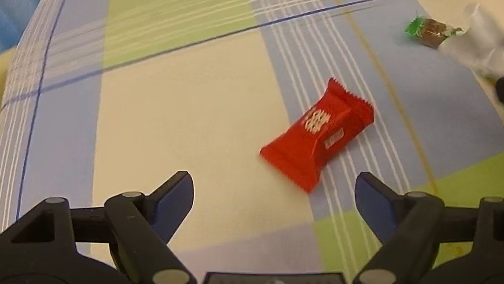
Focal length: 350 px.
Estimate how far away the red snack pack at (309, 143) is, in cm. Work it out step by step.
Actual size ≈ 6.4 cm
Edge pixels: (282, 174), (353, 94)
Apparent size = √((353 - 282)² + (174 - 94)²) = 107 px
Depth = focal length × actual size / apparent size = 350 × 6.4 / 107 = 20.9 cm
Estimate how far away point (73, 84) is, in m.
0.29
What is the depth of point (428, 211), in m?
0.09
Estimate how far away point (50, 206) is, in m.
0.08
